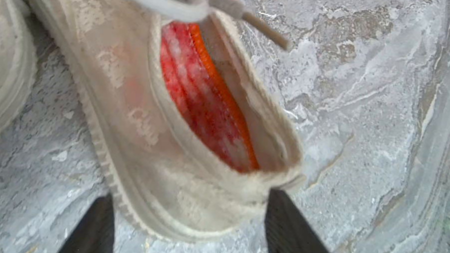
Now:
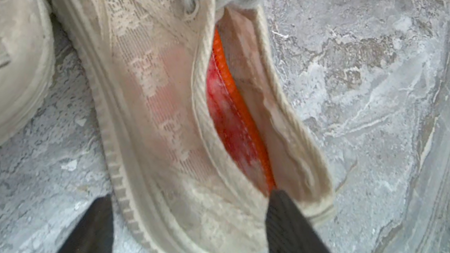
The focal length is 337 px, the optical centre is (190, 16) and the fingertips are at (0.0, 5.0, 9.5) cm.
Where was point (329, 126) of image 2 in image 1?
[323, 100]
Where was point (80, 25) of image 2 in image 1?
[54, 23]
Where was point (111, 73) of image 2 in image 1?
[84, 67]
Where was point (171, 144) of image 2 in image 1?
[140, 130]
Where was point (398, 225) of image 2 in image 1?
[399, 192]
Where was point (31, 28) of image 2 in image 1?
[0, 30]
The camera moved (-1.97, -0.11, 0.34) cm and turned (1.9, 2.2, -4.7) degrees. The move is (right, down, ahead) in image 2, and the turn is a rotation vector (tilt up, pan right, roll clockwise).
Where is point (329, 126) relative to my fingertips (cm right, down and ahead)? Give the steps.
Same point in image 1: (323, 100)
Lens distortion: small
With the camera's turn undone = (323, 100) rotated by (-1.9, -2.2, 4.7) degrees = (302, 121)
Disparity in x = 302 - 329 = -27 px
Pixels from centre = 302 - 190 = 112 px
Depth = (focal length * move right - pixels from centre * move ahead) / disparity = (337 * (-1.97) - 112 * 0.34) / (-27) = (-663.89 - 38.08) / (-27) = -701.97 / (-27) = 26.0 cm
Right of the camera: about 10.8 cm
Down from the camera: about 8.0 cm
Offset = (right, down, depth) - fingertips = (10.8, 8.0, 26.0) - (0.0, 5.0, 9.5) = (10.8, 3.0, 16.5) cm
If I closed now, would that point be between the fingertips? no
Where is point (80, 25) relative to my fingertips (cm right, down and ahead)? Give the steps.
Same point in image 1: (54, 23)
Lens distortion: small
With the camera's turn undone = (54, 23) rotated by (-1.9, -2.2, 4.7) degrees = (38, 22)
Disparity in x = 38 - 80 = -42 px
Pixels from centre = 38 - 190 = -152 px
Depth = (focal length * move right - pixels from centre * move ahead) / disparity = (337 * (-1.97) - (-152) * 0.34) / (-42) = (-663.89 - (-51.68)) / (-42) = -612.21 / (-42) = 14.6 cm
Right of the camera = (x - centre x) * depth / focal length = (80 - 190) * 14.6 / 337 = -4.8 cm
Down from the camera = (y - centre y) * depth / focal length = (25 - 16) * 14.6 / 337 = 0.4 cm
Offset = (right, down, depth) - fingertips = (-4.8, 0.4, 14.6) - (0.0, 5.0, 9.5) = (-4.8, -4.6, 5.1) cm
If I closed now, would that point be between the fingertips? no
